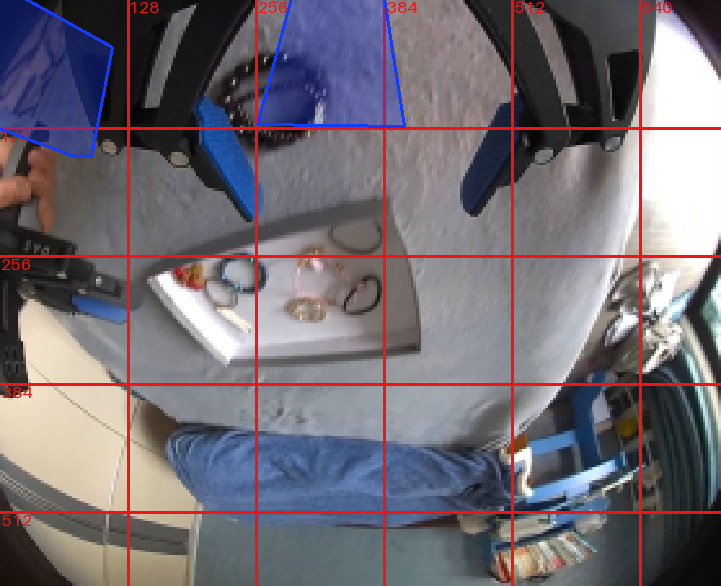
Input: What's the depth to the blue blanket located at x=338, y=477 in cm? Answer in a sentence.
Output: Looking through the camera, the blue blanket located at x=338, y=477 is about 78.2cm away.
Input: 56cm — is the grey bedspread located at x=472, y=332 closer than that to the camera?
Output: yes
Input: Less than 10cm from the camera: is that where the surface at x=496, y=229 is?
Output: no
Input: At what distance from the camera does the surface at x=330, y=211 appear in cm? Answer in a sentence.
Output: The z-distance from the camera to the surface at x=330, y=211 is 22.6cm.
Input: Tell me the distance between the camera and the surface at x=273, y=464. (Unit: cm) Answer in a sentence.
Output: Along the camera's viewing axis, the surface at x=273, y=464 is 82.9cm out.
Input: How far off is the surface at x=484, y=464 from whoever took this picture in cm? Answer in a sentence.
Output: The range from the camera to the surface at x=484, y=464 is 70.7cm.
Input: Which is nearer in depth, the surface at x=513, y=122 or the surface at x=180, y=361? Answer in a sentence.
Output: Of the two, the surface at x=513, y=122 and the surface at x=180, y=361, the one nearest the camera is the surface at x=513, y=122.
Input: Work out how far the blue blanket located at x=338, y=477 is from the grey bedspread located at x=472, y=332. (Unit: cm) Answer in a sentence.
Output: The real-world distance between the blue blanket located at x=338, y=477 and the grey bedspread located at x=472, y=332 is approximately 75.9cm.
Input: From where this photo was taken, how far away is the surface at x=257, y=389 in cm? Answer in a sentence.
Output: The surface at x=257, y=389 lies at roughly 53.5cm from the camera.
